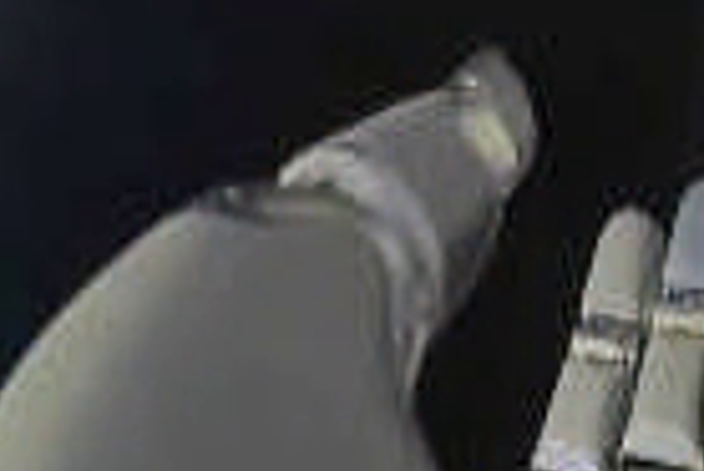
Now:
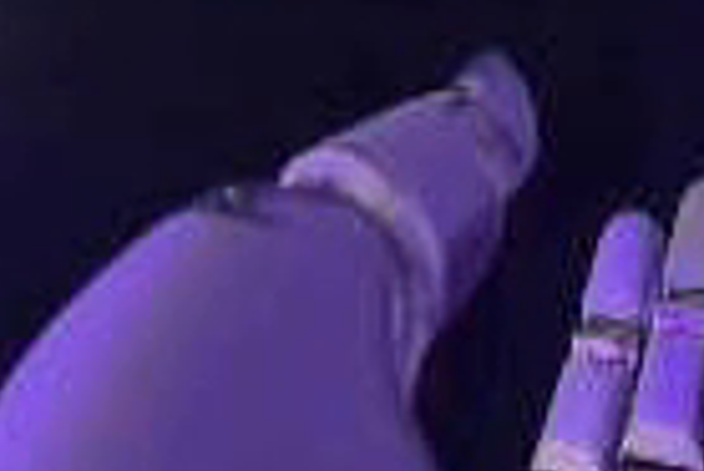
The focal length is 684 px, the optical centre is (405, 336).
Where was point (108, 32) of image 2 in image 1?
[121, 14]
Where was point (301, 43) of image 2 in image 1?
[314, 28]
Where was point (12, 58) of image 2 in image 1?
[25, 38]
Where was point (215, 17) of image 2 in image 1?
[228, 1]
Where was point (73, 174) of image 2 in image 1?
[86, 155]
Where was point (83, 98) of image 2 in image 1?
[96, 80]
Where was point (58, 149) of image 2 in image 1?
[71, 130]
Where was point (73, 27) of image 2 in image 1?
[86, 9]
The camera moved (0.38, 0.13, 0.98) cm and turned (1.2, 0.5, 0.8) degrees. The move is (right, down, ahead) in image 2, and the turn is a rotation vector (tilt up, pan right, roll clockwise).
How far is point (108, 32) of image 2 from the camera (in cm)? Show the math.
Match in image 1: (121, 14)
Lens distortion: too large to triangulate
Depth by eye ≈ 101.4 cm
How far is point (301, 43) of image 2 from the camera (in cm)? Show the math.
Match in image 1: (314, 28)
Lens distortion: too large to triangulate
Depth by eye ≈ 88.5 cm
